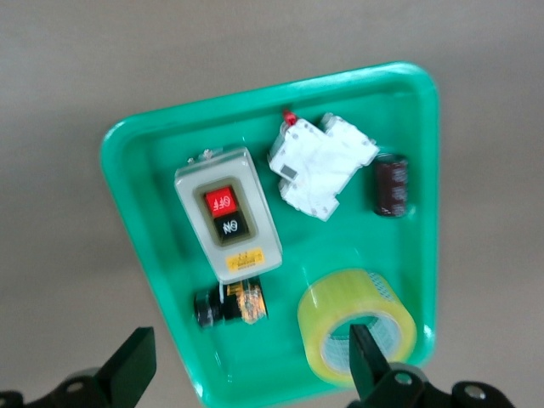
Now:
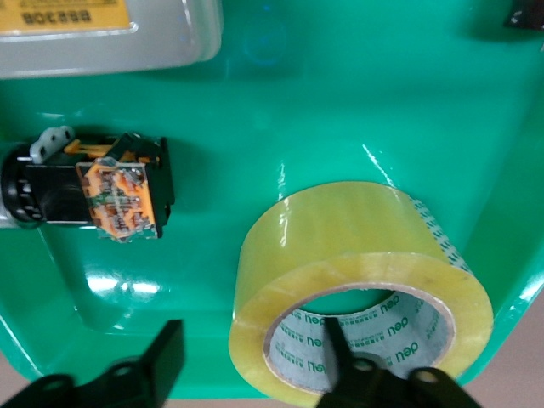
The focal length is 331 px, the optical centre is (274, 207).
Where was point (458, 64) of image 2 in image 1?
[364, 220]
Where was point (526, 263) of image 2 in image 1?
[423, 287]
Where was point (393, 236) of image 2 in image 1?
[359, 293]
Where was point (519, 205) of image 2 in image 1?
[412, 263]
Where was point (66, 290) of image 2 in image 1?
[215, 357]
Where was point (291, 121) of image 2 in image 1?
[307, 256]
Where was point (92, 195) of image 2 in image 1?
[241, 306]
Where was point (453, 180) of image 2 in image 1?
[382, 259]
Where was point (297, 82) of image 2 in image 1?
[306, 242]
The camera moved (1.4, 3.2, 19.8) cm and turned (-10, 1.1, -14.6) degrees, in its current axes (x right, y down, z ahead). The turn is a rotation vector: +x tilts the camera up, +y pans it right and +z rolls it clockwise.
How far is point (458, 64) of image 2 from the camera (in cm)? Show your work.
Match in image 1: (364, 220)
Lens distortion: small
With the camera's turn undone = (364, 220) rotated by (10, -1.1, 14.6) degrees = (359, 184)
Parallax in y = 184 - 64 = 120 px
Pixels from centre = 184 - 207 = -23 px
Depth = (focal length · move down - pixels from centre · move ahead) / parallax = (331 · 3.2 - (-23) · 19.8) / 120 = (1059.2 - (-455.4)) / 120 = 1514.6 / 120 = 12.6 cm
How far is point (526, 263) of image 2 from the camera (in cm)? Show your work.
Match in image 1: (423, 287)
Lens distortion: small
With the camera's turn undone = (423, 287) rotated by (10, -1.1, 14.6) degrees = (394, 260)
Parallax in x = 394 - 526 = -132 px
Pixels from centre = 394 - 274 = 120 px
Depth = (focal length · move right - pixels from centre · move ahead) / parallax = (331 · 1.4 - 120 · 19.8) / (-132) = (463.4 - 2376) / (-132) = -1912.6 / (-132) = 14.5 cm
